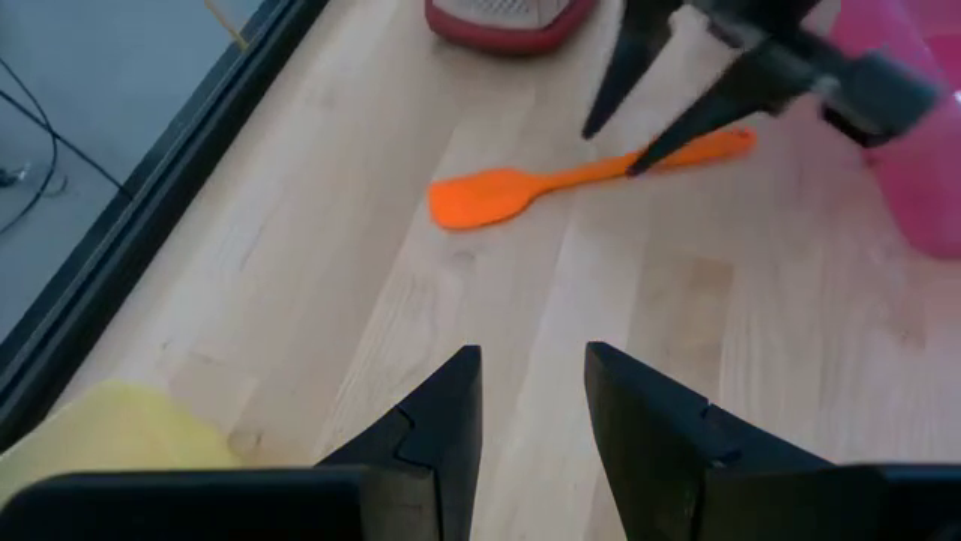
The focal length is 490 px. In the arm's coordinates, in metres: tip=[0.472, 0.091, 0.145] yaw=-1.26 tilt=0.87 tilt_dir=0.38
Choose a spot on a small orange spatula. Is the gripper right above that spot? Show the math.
Small orange spatula: pixel (511, 193)
Going straight down, the gripper lands at: (532, 464)
Offset right in the image: about -0.006 m
Offset up in the image: about 0.158 m
Image right, in the arm's axes = (cos(yaw), sin(yaw)) = (cos(-1.26), sin(-1.26)) = (0.306, -0.952)
Image up, in the arm's axes = (-sin(yaw), cos(yaw)) = (0.952, 0.306)
Move = offset right * image right + offset up * image up = -0.006 * (0.306, -0.952) + 0.158 * (0.952, 0.306) = (0.149, 0.054) m
Goal = tip + move = (0.472, 0.091) + (0.149, 0.054) = (0.621, 0.145) m
Length of the move = sqrt(0.149^2 + 0.054^2) = 0.158 m
Lined up (within 0.02 m)? 0.158 >= 0.02, so no
